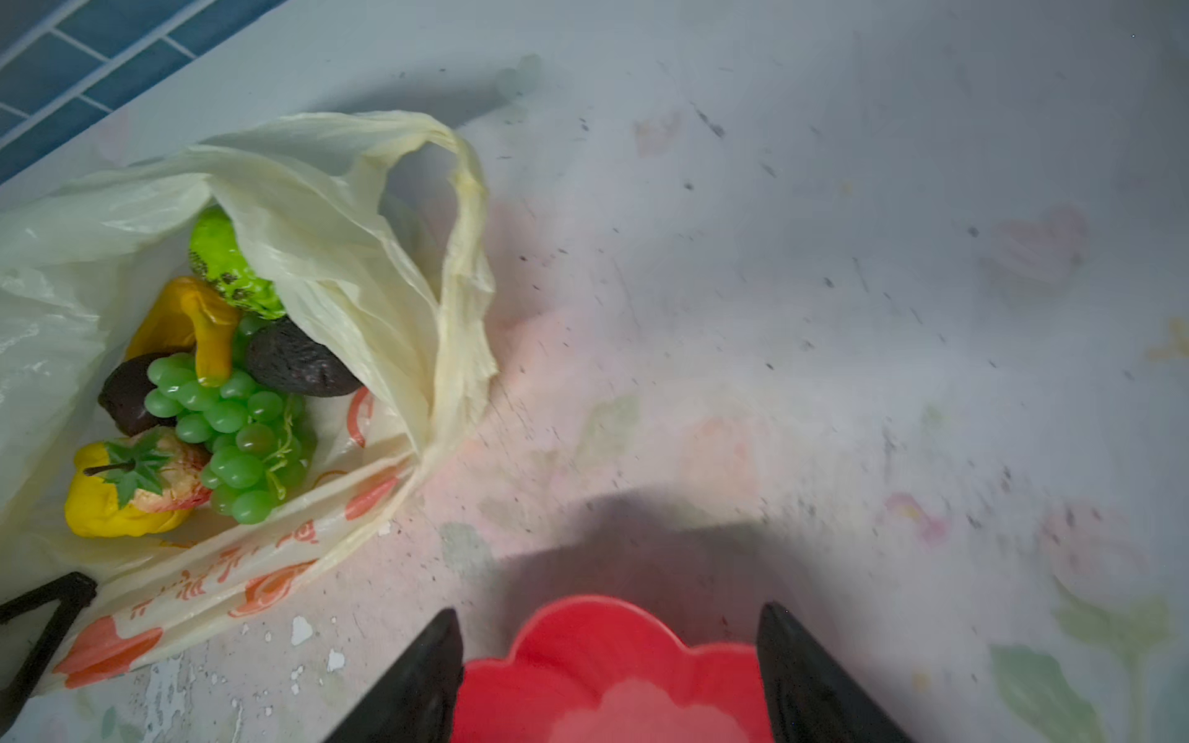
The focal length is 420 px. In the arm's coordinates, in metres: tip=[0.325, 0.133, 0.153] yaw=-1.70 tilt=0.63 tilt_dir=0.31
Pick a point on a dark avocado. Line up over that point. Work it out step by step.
Dark avocado: at (296, 360)
Where the gripper would land: (676, 509)
Error right in the image ≈ -0.224 m
Error up in the image ≈ 0.077 m
Image right, in the arm's axes = (cos(yaw), sin(yaw)) = (cos(-1.70), sin(-1.70)) = (-0.129, -0.992)
Image up, in the arm's axes = (-sin(yaw), cos(yaw)) = (0.992, -0.129)
Move = error right · image right + error up · image up = -0.224 · (-0.129, -0.992) + 0.077 · (0.992, -0.129) = (0.105, 0.212) m
New position = tip + move = (0.325, 0.133) + (0.105, 0.212) = (0.430, 0.345) m
Length of the move = √(0.105² + 0.212²) = 0.237 m
Lined up to begin with (within 0.02 m)? 0.237 ≥ 0.02, so no
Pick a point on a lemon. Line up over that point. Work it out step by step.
Lemon: at (109, 508)
Where the gripper would land: (676, 509)
Error right in the image ≈ -0.359 m
Error up in the image ≈ -0.011 m
Image right, in the arm's axes = (cos(yaw), sin(yaw)) = (cos(-1.70), sin(-1.70)) = (-0.129, -0.992)
Image up, in the arm's axes = (-sin(yaw), cos(yaw)) = (0.992, -0.129)
Move = error right · image right + error up · image up = -0.359 · (-0.129, -0.992) + (-0.011) · (0.992, -0.129) = (0.035, 0.358) m
New position = tip + move = (0.325, 0.133) + (0.035, 0.358) = (0.360, 0.491) m
Length of the move = √(0.035² + 0.358²) = 0.360 m
Lined up to begin with (within 0.02 m)? 0.360 ≥ 0.02, so no
